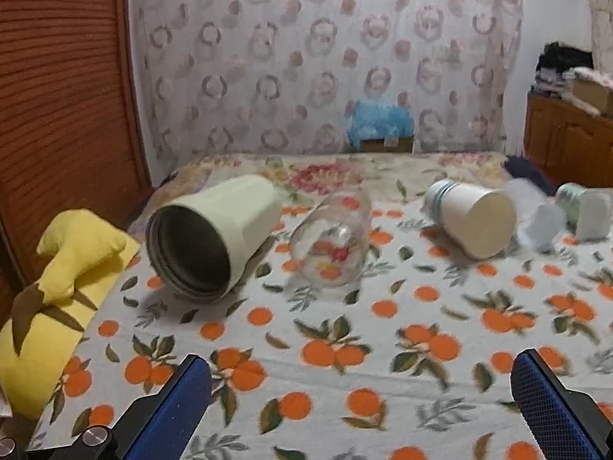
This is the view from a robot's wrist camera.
To crop away whatever lies beyond the pale square-based cup at (589,208), on the side opposite the yellow plush toy, which edge of the image would you trim, left or right?
right
With image rows numbered from the top starting at zero, is the row number of the translucent plastic cup at (536,221) larger than that of the yellow plush toy?
no
In image coordinates where y increases downward, which object has the bigger y value: the yellow plush toy or the paper cup at (473,216)?
the yellow plush toy
Suppose a gust pushed the paper cup at (473,216) rightward in the camera's view. Would that bring it nearer to the yellow plush toy side to side?
no
If a pointer landed on the paper cup at (473,216) when it was meant for the pale square-based cup at (589,208), which direction would correct it, left or right?
right
